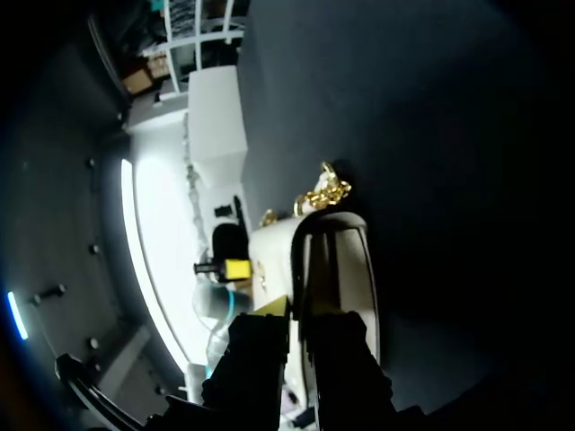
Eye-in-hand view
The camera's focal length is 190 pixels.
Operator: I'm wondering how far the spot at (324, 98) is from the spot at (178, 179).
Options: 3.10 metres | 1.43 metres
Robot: 3.10 metres
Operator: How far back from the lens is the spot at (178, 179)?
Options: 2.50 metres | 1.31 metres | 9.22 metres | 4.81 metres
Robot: 2.50 metres
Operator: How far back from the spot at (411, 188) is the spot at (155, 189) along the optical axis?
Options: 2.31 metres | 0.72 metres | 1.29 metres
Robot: 2.31 metres
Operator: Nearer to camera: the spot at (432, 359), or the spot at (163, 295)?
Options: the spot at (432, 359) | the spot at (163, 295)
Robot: the spot at (432, 359)
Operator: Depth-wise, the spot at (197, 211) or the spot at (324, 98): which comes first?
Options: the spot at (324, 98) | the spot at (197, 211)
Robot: the spot at (324, 98)
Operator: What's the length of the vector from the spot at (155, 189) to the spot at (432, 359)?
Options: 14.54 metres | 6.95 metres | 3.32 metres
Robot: 3.32 metres
